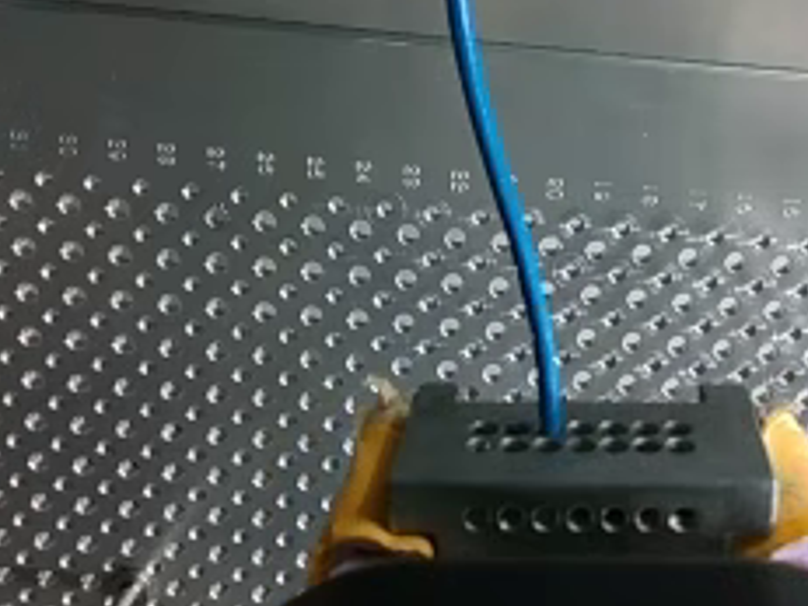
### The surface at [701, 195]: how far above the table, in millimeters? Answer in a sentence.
The surface at [701, 195] is 0 mm above the table.

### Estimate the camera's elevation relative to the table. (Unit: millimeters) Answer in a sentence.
The camera is 432 mm above the table.

